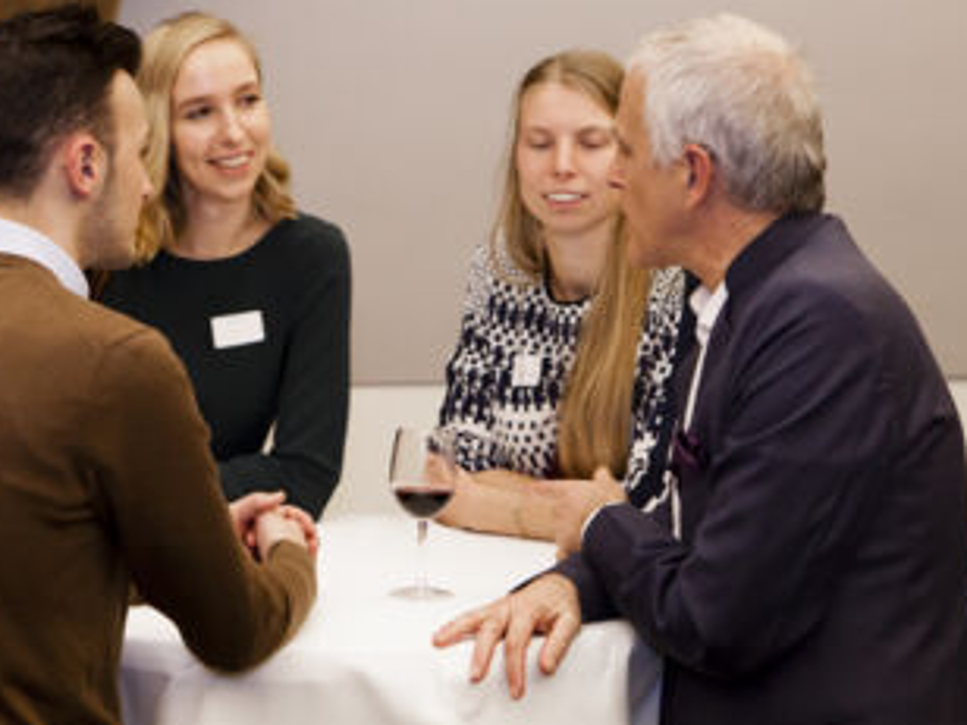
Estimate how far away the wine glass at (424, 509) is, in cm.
197.9
